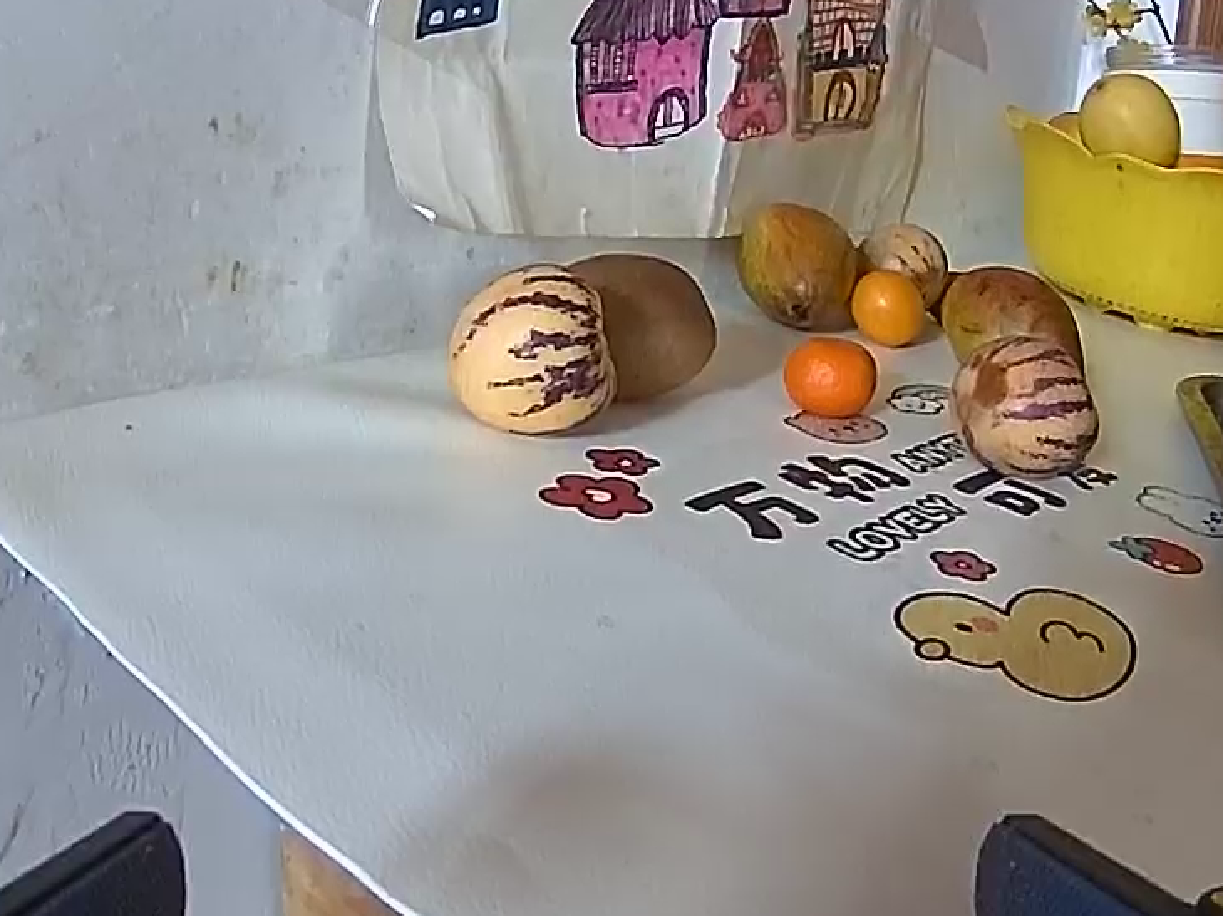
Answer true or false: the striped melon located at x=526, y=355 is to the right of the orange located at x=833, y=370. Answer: false
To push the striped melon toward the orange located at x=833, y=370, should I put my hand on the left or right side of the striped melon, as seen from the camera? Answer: left
